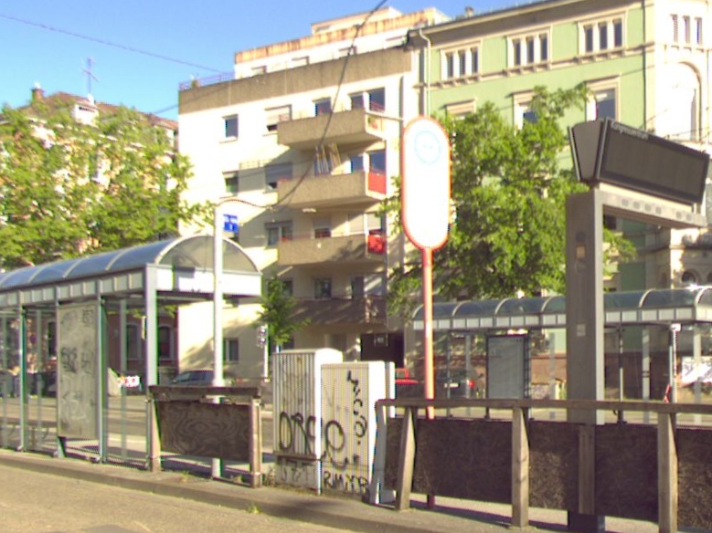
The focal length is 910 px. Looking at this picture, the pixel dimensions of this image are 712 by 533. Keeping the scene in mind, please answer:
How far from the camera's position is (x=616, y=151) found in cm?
708

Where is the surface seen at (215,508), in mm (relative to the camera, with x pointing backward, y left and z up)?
(-9513, 1402, -2403)

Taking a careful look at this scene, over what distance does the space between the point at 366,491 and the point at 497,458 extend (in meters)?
1.73

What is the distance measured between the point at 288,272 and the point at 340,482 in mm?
36883

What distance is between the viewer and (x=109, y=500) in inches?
413

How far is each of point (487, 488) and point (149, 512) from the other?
3792 mm

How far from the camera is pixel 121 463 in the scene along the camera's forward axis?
1356cm

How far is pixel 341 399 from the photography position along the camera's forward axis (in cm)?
909

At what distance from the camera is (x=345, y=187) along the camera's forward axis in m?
42.0

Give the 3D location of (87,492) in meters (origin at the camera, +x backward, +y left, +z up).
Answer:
(-11.15, 3.06, -2.58)

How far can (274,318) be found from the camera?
1577 inches

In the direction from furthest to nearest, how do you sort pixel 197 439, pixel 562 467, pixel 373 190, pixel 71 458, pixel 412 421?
pixel 373 190, pixel 71 458, pixel 197 439, pixel 412 421, pixel 562 467

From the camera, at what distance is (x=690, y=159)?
25.9 feet

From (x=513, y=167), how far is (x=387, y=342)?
61.0ft

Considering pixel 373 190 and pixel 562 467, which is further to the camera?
pixel 373 190

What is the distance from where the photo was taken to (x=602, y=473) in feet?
21.7

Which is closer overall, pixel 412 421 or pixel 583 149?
pixel 583 149

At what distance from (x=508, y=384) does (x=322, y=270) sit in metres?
22.5

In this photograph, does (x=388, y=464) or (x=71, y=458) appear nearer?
(x=388, y=464)

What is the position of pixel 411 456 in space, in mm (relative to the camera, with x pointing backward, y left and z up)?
(-8223, -509, -1676)

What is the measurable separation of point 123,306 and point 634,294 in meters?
24.3

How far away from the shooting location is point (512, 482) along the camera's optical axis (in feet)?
23.9

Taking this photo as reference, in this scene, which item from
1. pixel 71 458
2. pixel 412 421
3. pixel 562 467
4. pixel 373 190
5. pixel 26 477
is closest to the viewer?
pixel 562 467
